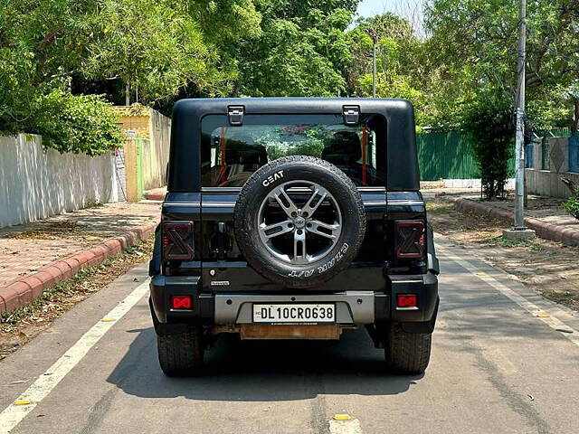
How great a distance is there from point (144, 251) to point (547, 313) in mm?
8215

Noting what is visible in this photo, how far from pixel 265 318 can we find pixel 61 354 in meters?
2.23

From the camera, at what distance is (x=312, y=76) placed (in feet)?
132

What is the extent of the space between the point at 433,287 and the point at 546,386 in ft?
3.42

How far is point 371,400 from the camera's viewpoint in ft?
19.1

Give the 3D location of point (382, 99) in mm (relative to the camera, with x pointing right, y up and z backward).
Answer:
(633, 806, -6324)

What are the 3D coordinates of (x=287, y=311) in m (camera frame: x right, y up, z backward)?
(-0.01, -0.60, -5.90)

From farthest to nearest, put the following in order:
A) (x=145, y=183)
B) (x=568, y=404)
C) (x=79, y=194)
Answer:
(x=145, y=183) → (x=79, y=194) → (x=568, y=404)

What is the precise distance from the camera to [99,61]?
1708cm

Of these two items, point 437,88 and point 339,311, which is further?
point 437,88

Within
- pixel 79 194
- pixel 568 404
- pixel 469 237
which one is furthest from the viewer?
pixel 79 194

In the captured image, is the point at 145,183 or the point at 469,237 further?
the point at 145,183

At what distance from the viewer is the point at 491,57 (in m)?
21.3

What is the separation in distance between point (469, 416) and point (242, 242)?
171 centimetres

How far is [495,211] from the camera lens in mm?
20891

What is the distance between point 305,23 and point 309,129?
124 feet

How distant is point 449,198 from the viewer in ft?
94.3

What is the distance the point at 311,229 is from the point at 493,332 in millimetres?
3012

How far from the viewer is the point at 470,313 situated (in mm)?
9008

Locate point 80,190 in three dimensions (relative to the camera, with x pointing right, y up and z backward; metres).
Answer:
(-5.30, 0.68, -23.44)

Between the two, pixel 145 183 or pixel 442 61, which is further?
pixel 145 183

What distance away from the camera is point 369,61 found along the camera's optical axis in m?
60.2

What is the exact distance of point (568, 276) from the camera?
1170cm
